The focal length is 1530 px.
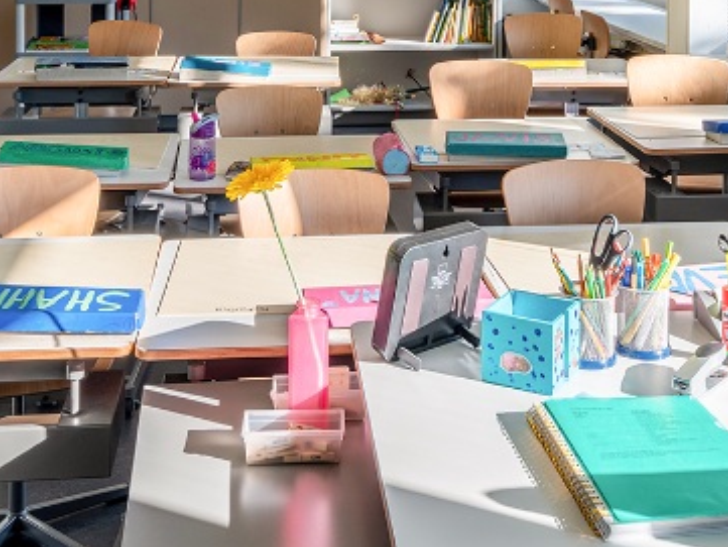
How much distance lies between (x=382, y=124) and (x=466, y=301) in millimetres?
7173

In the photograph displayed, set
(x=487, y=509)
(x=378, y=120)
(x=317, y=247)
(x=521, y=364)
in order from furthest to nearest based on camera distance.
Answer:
(x=378, y=120) > (x=317, y=247) > (x=521, y=364) > (x=487, y=509)

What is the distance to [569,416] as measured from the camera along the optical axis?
7.97 feet

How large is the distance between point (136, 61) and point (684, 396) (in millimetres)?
5108

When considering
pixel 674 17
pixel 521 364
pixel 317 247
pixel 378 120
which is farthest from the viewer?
pixel 378 120

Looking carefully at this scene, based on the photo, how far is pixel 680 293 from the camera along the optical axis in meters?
3.19

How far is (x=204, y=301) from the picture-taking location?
322 centimetres

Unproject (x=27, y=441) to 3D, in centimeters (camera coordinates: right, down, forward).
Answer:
(-62, 31, 286)

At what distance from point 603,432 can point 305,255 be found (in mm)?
1395

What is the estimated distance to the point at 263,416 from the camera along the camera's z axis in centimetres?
264

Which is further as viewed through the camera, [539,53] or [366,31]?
[366,31]

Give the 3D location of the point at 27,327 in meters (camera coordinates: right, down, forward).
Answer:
(-0.65, 0.10, 2.97)

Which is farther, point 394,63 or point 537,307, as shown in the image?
point 394,63

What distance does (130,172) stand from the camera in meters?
4.63

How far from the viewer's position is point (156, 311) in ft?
10.3

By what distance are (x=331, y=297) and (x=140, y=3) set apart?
745 cm

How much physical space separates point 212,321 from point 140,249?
715mm

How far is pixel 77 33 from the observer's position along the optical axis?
10149 mm

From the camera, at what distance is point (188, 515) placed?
7.93ft

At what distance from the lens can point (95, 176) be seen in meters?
4.13

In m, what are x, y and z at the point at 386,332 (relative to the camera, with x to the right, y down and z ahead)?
(0.04, 0.10, 2.80)

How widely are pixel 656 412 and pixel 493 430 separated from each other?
263 mm

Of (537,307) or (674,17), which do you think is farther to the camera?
(674,17)
